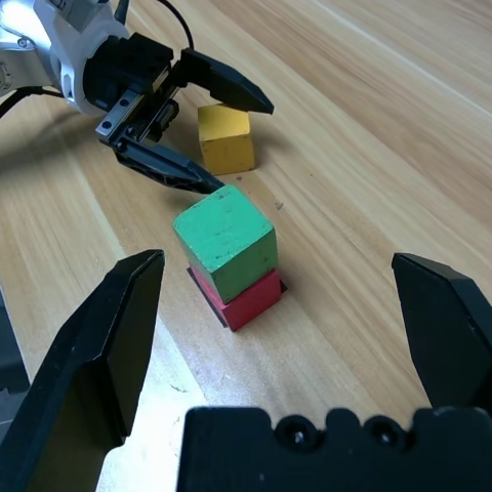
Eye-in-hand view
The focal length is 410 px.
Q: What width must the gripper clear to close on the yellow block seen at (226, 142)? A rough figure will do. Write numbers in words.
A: Four centimetres
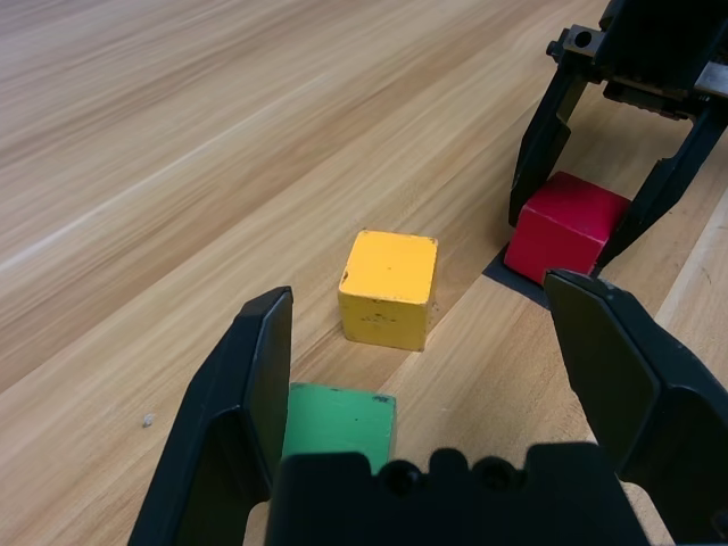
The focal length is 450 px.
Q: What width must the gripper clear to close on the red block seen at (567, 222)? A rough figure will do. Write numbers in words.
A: Four centimetres
